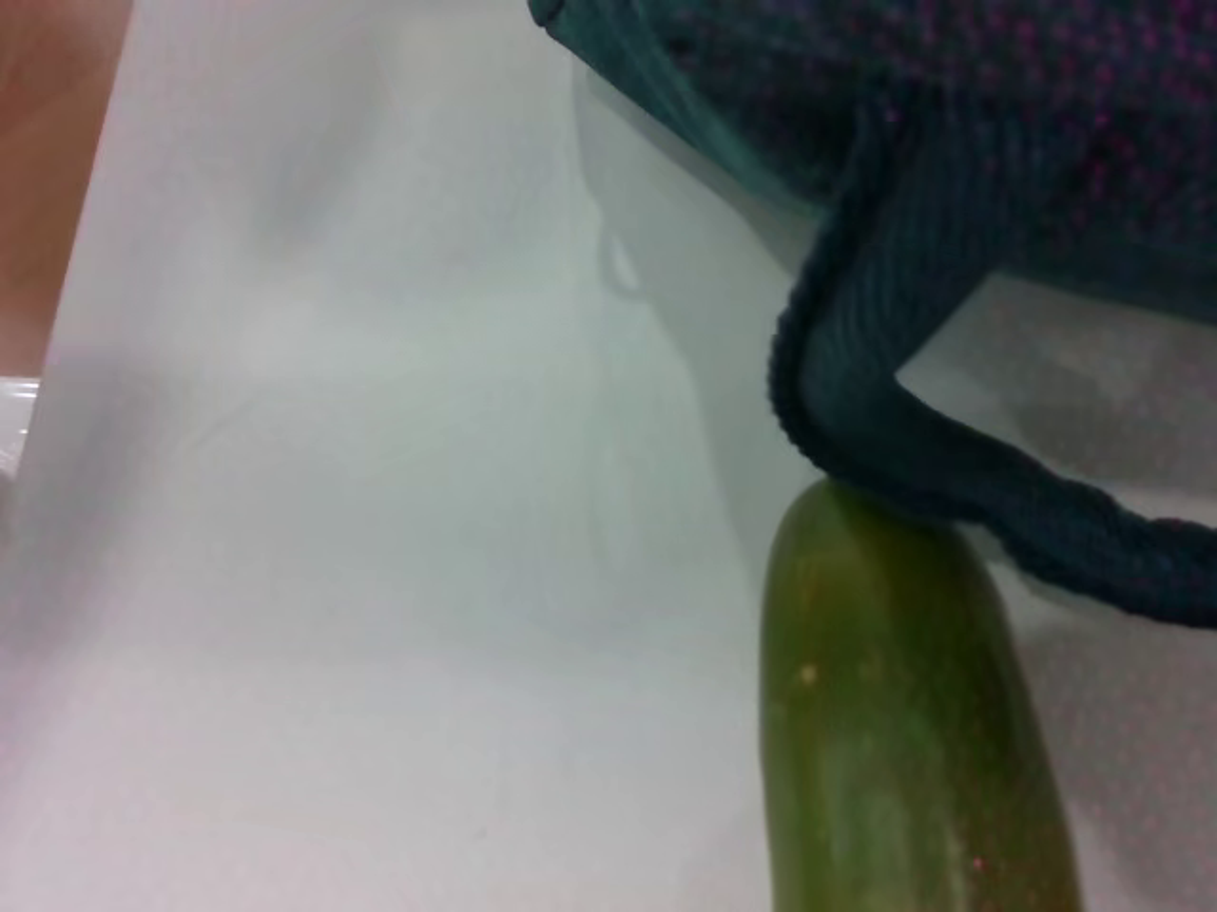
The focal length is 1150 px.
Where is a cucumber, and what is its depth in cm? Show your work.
Pixel: (906, 741)
Edge pixels: (760, 706), (1027, 690)
Size in pixels = √((1027 − 760)² + (706 − 690)²) = 267 px
True size ≈ 4.2 cm
Depth = focal length × true size / size in pixels = 1150 × 4.2 / 267 = 18.1 cm
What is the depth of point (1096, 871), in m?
0.200
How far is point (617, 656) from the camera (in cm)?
22.1
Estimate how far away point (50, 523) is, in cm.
24.5
